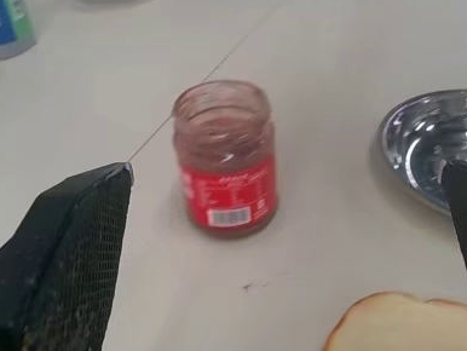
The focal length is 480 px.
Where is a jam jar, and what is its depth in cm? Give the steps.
Position in the image: (232, 174)
Endpoints: (221, 81), (227, 236)
Size in the image = √((227 − 221)² + (236 − 81)²) = 155 px
True size ≈ 8.9 cm
Depth = focal length × true size / size in the image = 480 × 8.9 / 155 = 27.6 cm
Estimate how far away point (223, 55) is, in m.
0.490
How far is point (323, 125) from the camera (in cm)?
36.9
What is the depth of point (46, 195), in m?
0.075
